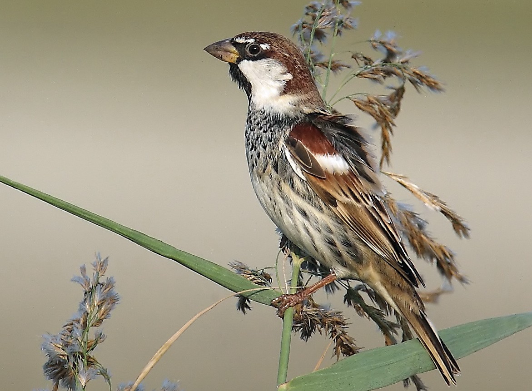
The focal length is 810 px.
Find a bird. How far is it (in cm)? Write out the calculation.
Position in the image: (321, 180)
Endpoints: (236, 37), (446, 382)
Span in pixels = √((446 − 236)² + (382 − 37)²) = 404 px
Physical span ≈ 14.5 cm
Depth = focal length × physical span ÷ span in pixels = 810 × 14.5 ÷ 404 = 29.1 cm
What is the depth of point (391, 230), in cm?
28.2
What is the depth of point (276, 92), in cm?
30.4
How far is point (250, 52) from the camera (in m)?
0.304
